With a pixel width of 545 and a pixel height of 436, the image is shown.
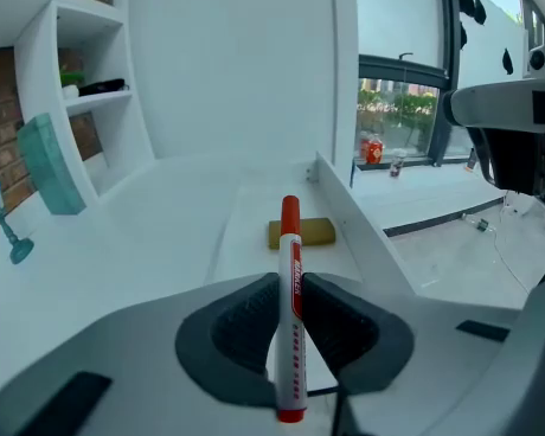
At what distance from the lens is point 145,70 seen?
0.461 meters

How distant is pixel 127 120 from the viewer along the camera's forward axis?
45.8 cm

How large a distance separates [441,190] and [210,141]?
140.8cm

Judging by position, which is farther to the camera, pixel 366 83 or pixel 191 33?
pixel 366 83

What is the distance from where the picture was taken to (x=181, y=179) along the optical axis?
16.85 inches

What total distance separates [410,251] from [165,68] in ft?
5.432

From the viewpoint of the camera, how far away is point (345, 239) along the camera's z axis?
1.281 ft

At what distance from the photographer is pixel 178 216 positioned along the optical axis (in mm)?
315

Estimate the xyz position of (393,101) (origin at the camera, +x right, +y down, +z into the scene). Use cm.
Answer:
(80.5, -74.9, 86.3)

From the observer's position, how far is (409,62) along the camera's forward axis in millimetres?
630

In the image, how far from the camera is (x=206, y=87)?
1.764 ft

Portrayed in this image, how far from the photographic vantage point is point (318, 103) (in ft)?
2.010

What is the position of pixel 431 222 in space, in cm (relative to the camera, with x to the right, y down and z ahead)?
(116.9, 8.0, 104.9)

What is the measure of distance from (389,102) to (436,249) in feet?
3.572

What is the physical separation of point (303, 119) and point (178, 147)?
54.0 cm

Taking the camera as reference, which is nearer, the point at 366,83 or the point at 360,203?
the point at 360,203

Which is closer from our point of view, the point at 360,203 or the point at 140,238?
the point at 140,238

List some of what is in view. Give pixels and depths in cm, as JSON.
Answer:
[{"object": "marker", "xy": [289, 288], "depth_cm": 10.8}]
